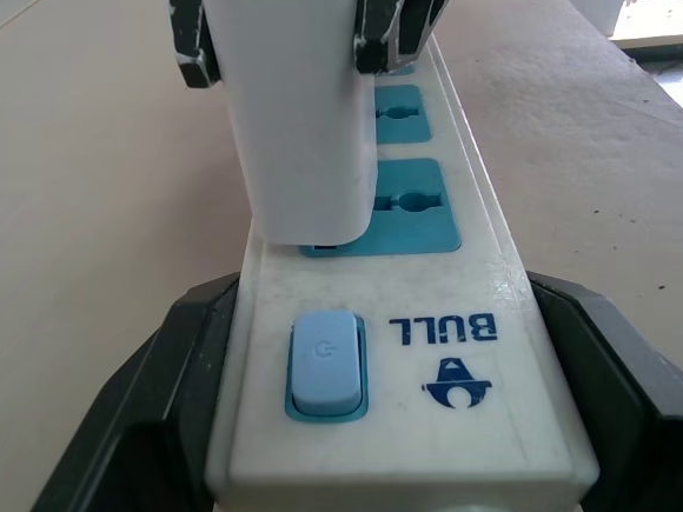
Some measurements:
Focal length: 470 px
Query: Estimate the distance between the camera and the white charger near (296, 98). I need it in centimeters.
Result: 6.6 centimeters
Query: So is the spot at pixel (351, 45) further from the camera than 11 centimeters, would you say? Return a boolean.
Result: false
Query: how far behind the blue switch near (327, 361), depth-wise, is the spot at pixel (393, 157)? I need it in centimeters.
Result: 4.2 centimeters
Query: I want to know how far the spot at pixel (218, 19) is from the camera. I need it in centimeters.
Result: 6.1 centimeters
